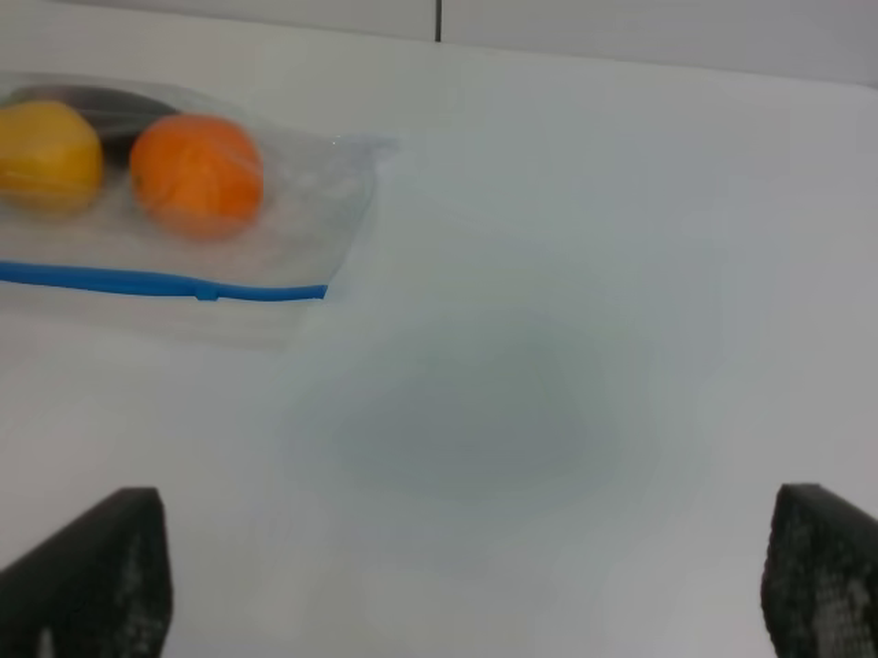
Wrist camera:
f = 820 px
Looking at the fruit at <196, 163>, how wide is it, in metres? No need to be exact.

0.08 metres

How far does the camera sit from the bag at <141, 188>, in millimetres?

493 millimetres

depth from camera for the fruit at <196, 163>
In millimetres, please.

481 millimetres

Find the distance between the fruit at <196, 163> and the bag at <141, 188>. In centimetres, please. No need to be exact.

4 centimetres

